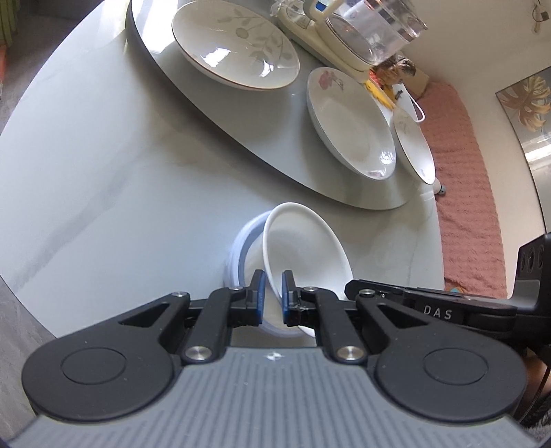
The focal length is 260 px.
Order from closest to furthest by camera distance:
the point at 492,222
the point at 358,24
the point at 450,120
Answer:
the point at 358,24 → the point at 492,222 → the point at 450,120

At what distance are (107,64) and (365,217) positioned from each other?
0.434 m

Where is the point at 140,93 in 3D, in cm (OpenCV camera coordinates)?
(-15.3, -14.3, 24.4)

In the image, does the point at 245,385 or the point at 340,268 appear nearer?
the point at 245,385

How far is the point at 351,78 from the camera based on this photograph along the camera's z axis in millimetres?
401

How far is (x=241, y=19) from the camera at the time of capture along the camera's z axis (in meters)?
0.312

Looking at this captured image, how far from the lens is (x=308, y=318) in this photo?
106 millimetres

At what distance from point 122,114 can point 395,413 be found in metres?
0.307

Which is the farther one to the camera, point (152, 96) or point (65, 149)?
point (152, 96)

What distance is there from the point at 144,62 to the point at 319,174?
0.275 meters

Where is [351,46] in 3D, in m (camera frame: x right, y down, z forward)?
(0.142, -0.317, 0.386)

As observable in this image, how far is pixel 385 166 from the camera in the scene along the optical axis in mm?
396

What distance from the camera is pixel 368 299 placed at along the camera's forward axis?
0.099m

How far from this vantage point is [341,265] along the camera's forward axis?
0.731ft

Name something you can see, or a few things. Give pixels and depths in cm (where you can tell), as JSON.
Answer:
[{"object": "table", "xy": [103, 192], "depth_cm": 20.4}, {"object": "tilted white bowl", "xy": [306, 255]}]

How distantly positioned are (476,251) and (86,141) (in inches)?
68.98

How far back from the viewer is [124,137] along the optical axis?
227 millimetres

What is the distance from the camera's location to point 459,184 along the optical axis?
1384 mm
